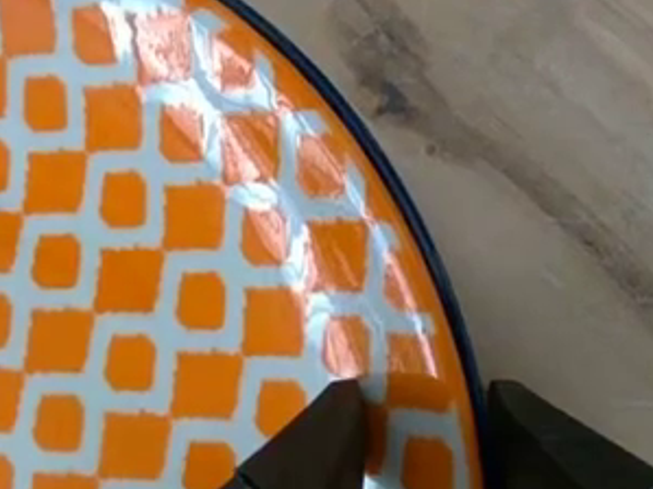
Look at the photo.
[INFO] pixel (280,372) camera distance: 11.0 centimeters
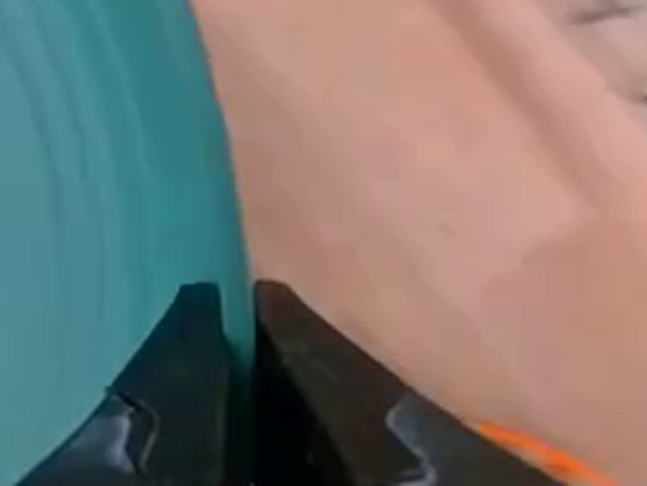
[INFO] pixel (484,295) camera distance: 28.9 centimeters
